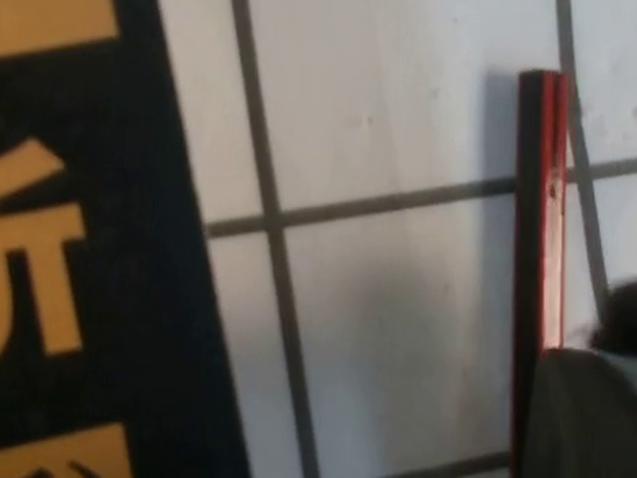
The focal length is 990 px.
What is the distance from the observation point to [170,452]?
8.8 centimetres

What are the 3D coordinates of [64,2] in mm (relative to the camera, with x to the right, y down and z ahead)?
(-22, -20, 85)

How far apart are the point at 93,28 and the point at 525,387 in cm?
15.0

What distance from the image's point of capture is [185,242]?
8.7 cm

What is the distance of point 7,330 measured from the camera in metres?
0.084

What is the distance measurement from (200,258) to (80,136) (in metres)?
0.015

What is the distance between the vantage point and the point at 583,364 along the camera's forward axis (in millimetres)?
109

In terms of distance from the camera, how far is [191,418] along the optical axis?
8.9cm

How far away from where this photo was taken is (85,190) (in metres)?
0.085

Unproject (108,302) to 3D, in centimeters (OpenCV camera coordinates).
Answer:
(-1.8, 0.6, 8.6)

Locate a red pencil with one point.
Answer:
[541, 304]

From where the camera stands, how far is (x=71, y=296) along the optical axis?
0.278 ft

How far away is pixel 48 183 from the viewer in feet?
0.277
